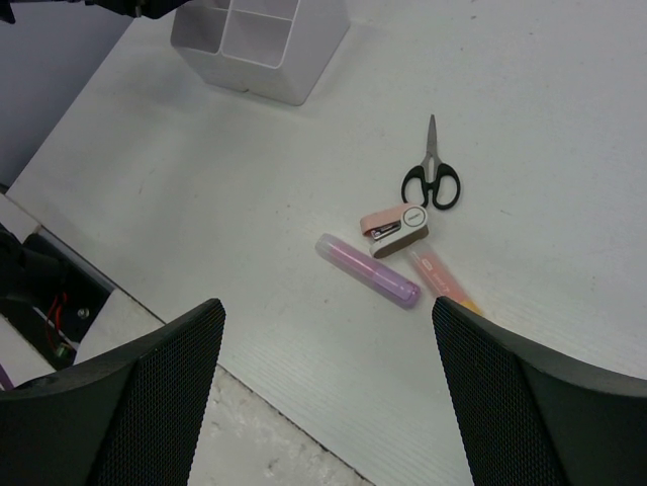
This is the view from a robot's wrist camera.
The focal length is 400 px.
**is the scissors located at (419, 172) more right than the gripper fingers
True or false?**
True.

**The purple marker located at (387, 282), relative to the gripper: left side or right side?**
right

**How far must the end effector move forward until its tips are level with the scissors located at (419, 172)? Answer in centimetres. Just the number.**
24.5

